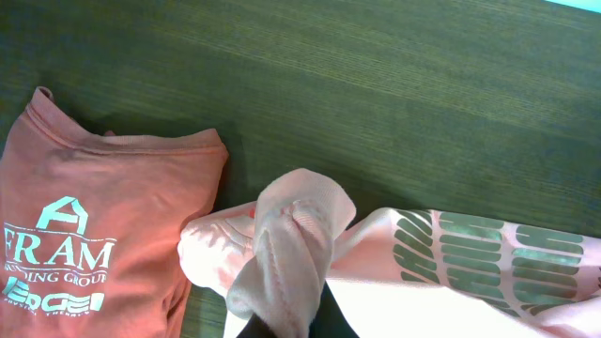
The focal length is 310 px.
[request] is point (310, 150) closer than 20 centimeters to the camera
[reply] No
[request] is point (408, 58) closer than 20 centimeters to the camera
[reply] No
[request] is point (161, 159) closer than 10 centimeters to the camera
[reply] No
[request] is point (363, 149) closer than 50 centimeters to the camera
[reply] Yes
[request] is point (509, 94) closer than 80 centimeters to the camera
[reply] Yes
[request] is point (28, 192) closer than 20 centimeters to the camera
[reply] No
